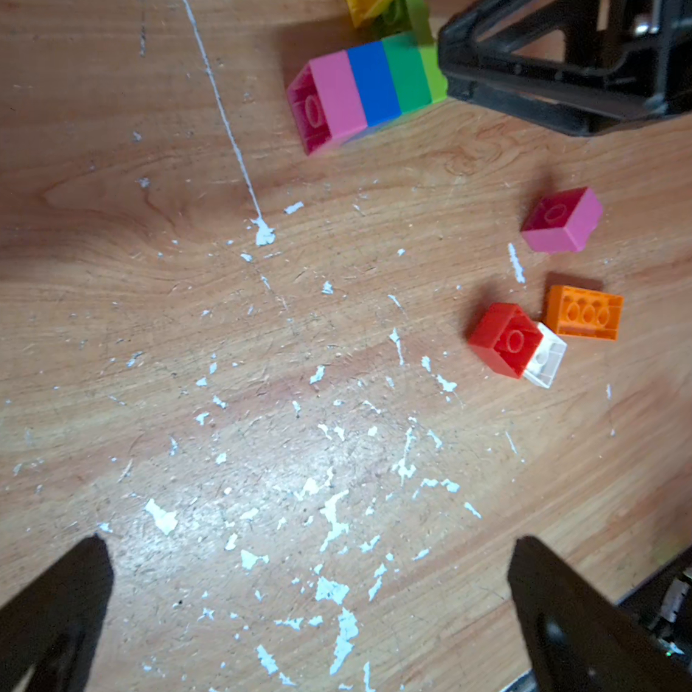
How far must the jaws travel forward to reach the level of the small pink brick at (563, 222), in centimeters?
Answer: ~18.2 cm
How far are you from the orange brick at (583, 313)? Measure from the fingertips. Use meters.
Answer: ~0.273 m
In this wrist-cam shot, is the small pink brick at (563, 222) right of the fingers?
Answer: yes
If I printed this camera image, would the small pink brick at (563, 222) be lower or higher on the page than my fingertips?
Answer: higher
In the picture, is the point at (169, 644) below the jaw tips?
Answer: yes
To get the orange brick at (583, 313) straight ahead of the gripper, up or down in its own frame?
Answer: down
